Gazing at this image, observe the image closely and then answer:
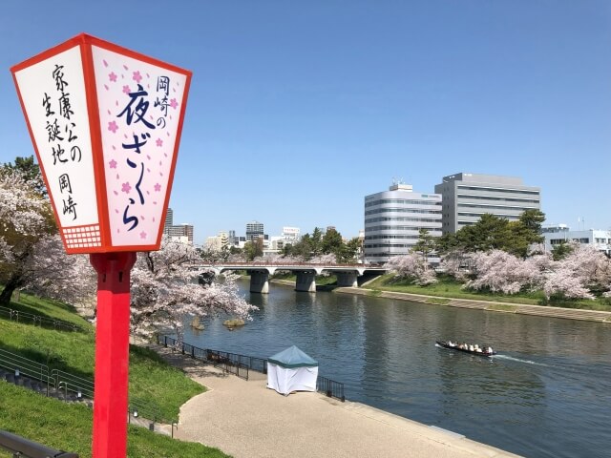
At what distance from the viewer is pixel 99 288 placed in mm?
5754

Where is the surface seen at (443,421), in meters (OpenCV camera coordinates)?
(7.19, 10.03, 24.41)

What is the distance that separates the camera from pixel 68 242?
5.87 m

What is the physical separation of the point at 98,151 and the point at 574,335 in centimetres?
5345

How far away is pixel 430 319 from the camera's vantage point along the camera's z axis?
61562 mm

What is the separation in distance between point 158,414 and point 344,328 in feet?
123

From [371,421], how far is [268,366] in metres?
6.93

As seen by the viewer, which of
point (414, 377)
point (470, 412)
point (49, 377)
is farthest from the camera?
point (414, 377)

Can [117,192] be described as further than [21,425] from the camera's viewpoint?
No

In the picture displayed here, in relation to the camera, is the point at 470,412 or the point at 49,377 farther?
the point at 470,412

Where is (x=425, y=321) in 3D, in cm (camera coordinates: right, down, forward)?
(1534, 1179, 5991)

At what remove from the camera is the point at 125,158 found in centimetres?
580

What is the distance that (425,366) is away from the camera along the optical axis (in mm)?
35844

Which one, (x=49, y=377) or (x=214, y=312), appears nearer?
(x=49, y=377)

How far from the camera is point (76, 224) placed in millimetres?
5836

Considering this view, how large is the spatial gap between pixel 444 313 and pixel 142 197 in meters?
66.6

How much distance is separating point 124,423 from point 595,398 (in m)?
31.0

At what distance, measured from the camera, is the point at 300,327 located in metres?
54.4

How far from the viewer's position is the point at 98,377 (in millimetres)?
5656

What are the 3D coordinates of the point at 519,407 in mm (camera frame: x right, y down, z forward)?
(12264, 10243, 26781)

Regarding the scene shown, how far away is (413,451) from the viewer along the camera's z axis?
17.1 m

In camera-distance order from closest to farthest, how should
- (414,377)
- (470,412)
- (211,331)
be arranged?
(470,412) < (414,377) < (211,331)

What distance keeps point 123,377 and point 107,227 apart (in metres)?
1.85
